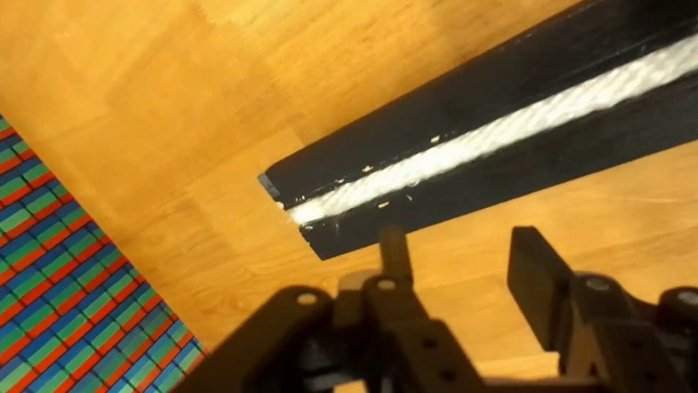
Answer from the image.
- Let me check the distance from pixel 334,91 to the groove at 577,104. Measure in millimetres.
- Close to 157 mm.
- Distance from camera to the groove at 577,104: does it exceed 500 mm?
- No
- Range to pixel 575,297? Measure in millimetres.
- Approximately 121 mm.
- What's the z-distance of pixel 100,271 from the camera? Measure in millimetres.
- 801 mm or so.
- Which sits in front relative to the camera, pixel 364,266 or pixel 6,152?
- Closer: pixel 364,266
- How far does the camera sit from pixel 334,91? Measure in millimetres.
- I'd estimate 334 mm.
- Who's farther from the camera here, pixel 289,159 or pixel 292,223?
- It would be pixel 292,223.
